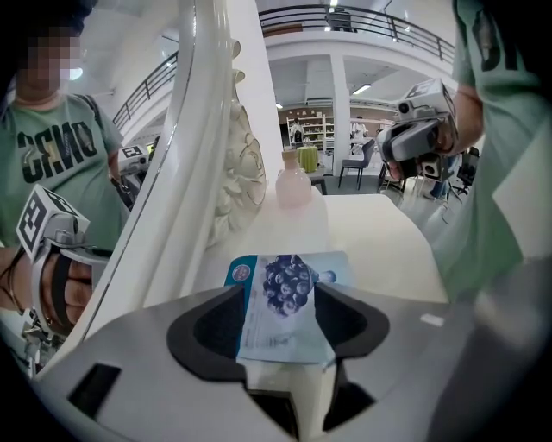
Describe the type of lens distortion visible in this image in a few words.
Strong fisheye distortion with dark corners
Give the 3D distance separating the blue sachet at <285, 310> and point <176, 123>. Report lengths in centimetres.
21.9 cm.
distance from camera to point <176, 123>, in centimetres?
9.2 cm.
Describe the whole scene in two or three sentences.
A gripper holds a blue packet with a picture of dark berries on it above a white surface, beside an ornate white mirror. A person in a green T-shirt stands at the right holding another device, and their reflection appears in the mirror on the left. Behind them is a bright indoor space with chairs, shelves and an upper level with a railing.
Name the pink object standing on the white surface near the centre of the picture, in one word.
Bottle
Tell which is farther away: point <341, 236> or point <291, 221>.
Point <341, 236>.
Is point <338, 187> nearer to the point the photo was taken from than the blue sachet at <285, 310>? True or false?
False.
